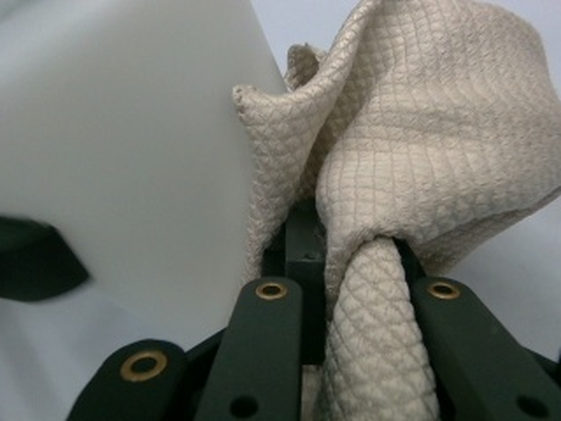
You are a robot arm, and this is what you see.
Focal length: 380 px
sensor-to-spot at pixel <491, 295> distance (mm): 133
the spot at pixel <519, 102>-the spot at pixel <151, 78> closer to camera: spot at pixel <519, 102>
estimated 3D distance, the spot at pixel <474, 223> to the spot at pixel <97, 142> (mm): 104
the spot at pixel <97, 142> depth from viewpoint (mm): 112
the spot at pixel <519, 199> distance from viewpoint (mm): 81
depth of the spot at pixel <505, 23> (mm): 89
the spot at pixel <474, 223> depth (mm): 89
